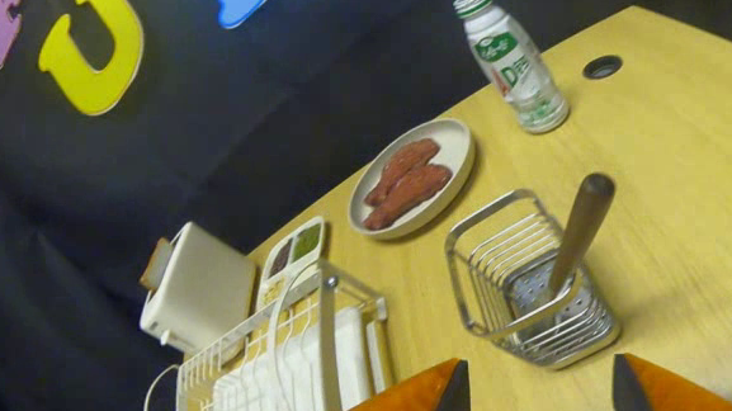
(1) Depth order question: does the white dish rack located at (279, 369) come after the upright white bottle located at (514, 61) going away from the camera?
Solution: Yep
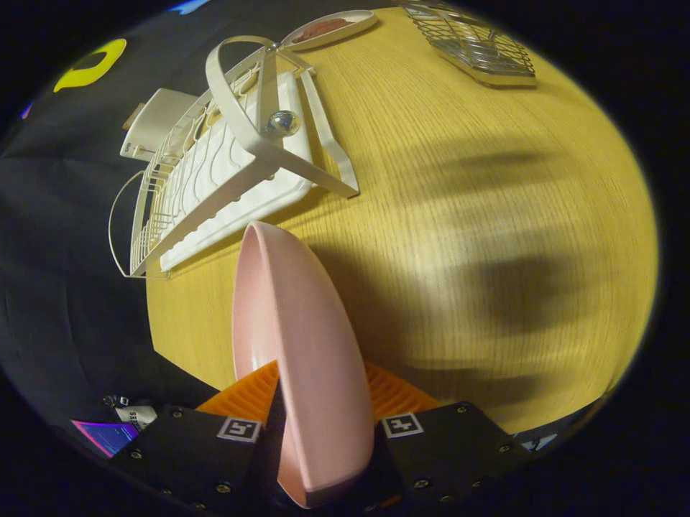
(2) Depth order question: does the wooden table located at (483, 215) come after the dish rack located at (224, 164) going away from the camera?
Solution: Nope
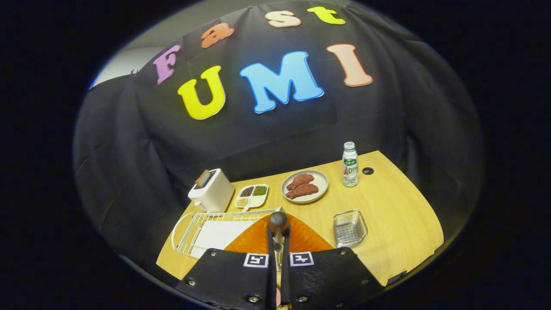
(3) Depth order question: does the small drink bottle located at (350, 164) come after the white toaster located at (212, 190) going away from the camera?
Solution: Nope
